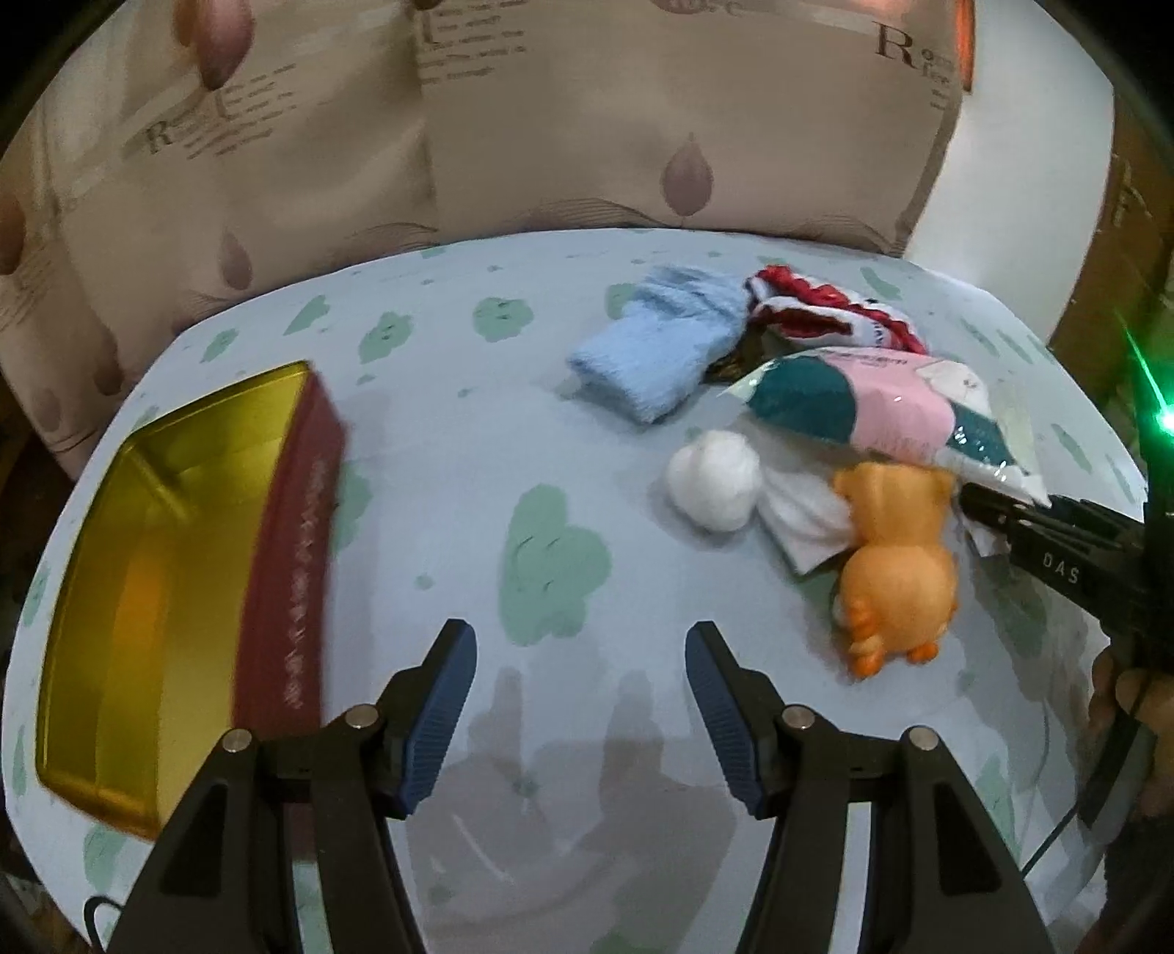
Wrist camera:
> If I tell a helper to swap the toy with the white ball, in which direction would they carry the toy across the image, left or right?
left
> Hauling the white ball over to the toy, which side of the white ball is the trailing side, right or left?
left
